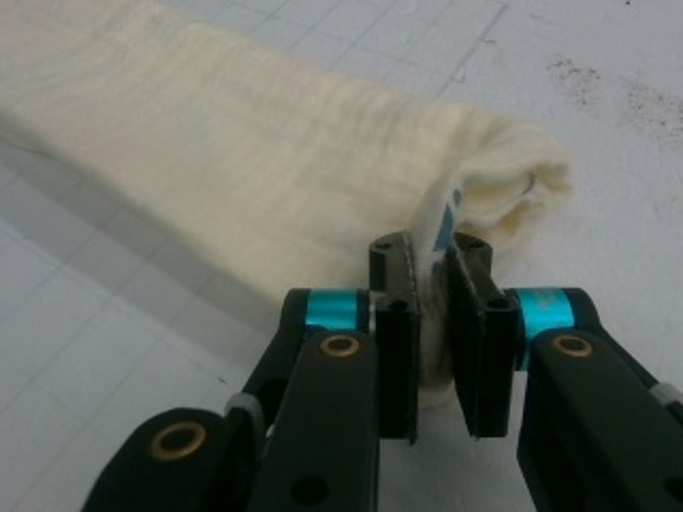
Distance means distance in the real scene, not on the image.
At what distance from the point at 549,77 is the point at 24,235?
169 mm

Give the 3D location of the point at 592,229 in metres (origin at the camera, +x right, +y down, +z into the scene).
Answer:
(0.067, -0.007, 0.119)

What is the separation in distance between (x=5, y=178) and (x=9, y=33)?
0.06m

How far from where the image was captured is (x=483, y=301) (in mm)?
73

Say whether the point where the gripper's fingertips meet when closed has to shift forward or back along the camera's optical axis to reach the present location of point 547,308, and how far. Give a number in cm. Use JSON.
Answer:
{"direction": "back", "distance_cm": 3.8}

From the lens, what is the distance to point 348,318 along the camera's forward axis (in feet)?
0.25

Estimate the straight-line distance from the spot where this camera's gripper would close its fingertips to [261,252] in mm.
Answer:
41

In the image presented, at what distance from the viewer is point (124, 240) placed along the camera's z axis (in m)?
0.13

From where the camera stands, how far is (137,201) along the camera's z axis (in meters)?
0.14

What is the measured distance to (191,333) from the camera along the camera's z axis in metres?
0.12

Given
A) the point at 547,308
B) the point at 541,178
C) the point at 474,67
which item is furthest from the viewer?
the point at 474,67

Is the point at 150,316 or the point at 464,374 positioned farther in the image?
the point at 150,316

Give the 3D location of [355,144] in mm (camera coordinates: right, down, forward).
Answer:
(4, -32, 133)

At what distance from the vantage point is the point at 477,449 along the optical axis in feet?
0.32

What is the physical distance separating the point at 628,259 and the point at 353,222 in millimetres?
71

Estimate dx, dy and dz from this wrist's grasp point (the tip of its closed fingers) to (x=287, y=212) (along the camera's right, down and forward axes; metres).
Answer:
(-0.032, -0.018, 0.017)

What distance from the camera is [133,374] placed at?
11.4 centimetres

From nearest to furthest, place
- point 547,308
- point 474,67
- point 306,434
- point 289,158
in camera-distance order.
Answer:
point 306,434
point 547,308
point 289,158
point 474,67

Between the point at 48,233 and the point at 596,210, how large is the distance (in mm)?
154

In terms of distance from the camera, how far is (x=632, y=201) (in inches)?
4.80

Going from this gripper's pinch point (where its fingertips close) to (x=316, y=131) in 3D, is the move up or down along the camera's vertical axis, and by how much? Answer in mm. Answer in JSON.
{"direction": "up", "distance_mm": 43}

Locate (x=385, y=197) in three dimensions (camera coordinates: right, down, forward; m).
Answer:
(0.011, -0.015, 0.118)

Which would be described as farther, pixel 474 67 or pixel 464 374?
pixel 474 67

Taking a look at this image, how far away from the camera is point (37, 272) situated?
0.13 metres

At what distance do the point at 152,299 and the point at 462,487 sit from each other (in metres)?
0.09

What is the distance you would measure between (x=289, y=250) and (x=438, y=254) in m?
0.04

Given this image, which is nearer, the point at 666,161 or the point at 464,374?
the point at 464,374
